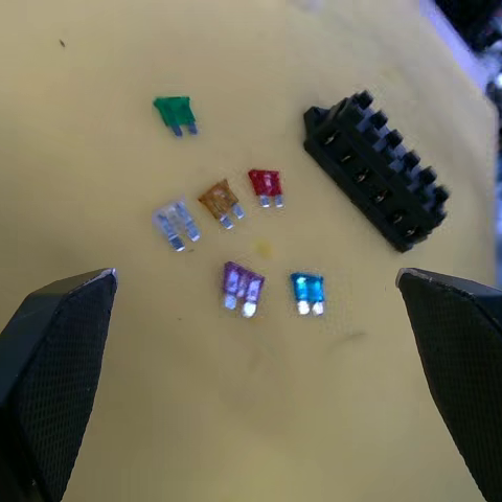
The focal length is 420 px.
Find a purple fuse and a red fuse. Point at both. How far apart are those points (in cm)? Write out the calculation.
Purple fuse: at (242, 283), depth ≈ 17.3 cm
Red fuse: at (264, 186), depth ≈ 20.5 cm
Gap across the image ≈ 4.7 cm
Depth gap = 20.5 − 17.3 = 3.2 cm
Total distance = √(gap across the image² + depth gap²) = √(4.7² + 3.2²) = 5.7 cm
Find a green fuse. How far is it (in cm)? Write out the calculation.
Pixel: (175, 112)
Opposite edges: (172, 96), (178, 136)
Size in the image = √((178 − 172)² + (136 − 96)²) = 40 px
Actual size ≈ 1.8 cm
Depth = focal length × actual size ÷ size in the image = 420 × 1.8 ÷ 40 = 18.9 cm
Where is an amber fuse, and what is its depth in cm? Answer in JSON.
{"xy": [222, 199], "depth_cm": 18.9}
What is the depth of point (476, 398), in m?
0.071
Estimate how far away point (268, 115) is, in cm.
24.5
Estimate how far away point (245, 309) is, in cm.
17.1
